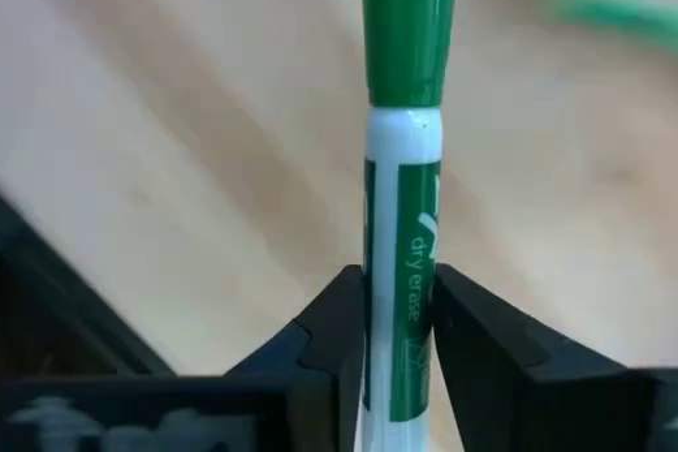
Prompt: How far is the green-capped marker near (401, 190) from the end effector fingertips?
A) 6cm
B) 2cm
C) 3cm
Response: C)

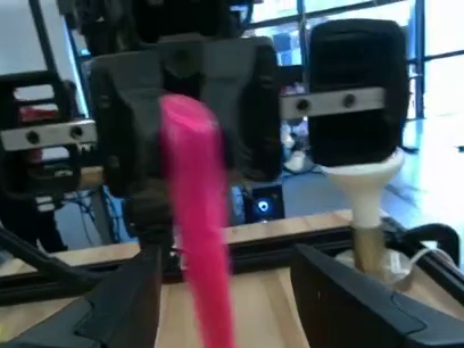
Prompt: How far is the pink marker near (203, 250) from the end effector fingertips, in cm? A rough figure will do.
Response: 3cm

